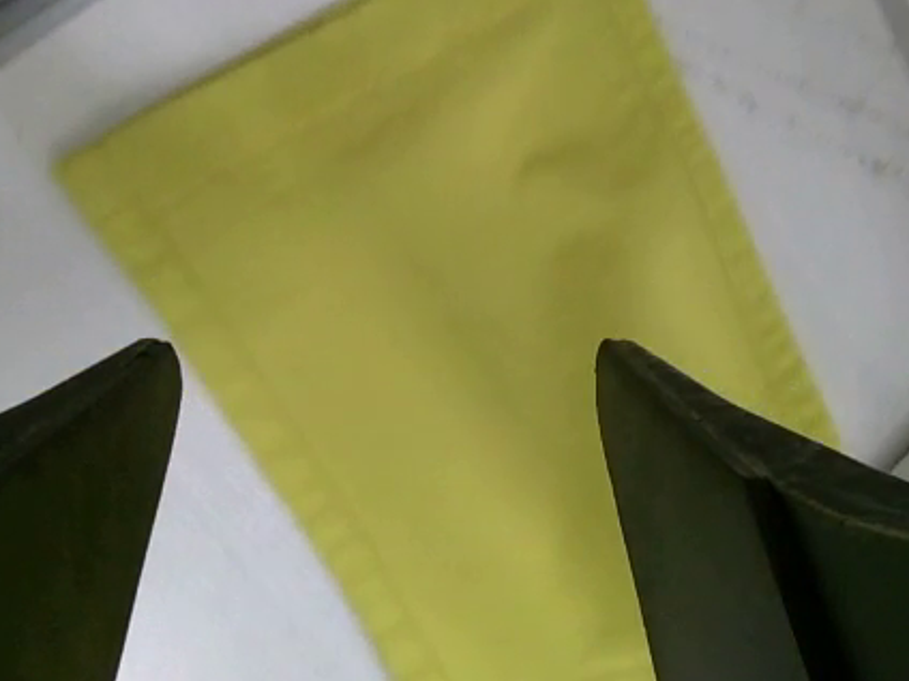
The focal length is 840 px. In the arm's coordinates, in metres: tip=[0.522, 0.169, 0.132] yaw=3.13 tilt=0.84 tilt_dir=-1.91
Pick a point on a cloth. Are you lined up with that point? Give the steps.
Cloth: at (391, 230)
Where the gripper would land if it went straight down: (277, 286)
Error right in the picture ~ 0.036 m
Error up in the picture ~ 0.015 m
Picture right, in the arm's axes = (cos(yaw), sin(yaw)) = (cos(3.13), sin(3.13)) = (-1.000, 0.012)
Picture up, in the arm's axes = (-sin(yaw), cos(yaw)) = (-0.012, -1.000)
Move = error right * picture right + error up * picture up = 0.036 * (-1.000, 0.012) + 0.015 * (-0.012, -1.000) = (-0.036, -0.015) m
Target = tip + move = (0.522, 0.169) + (-0.036, -0.015) = (0.486, 0.154) m
Distance to move = sqrt((-0.036)**2 + (-0.015)**2) = 0.039 m
Lined up (within 0.02 m)? 0.039 >= 0.02, so no
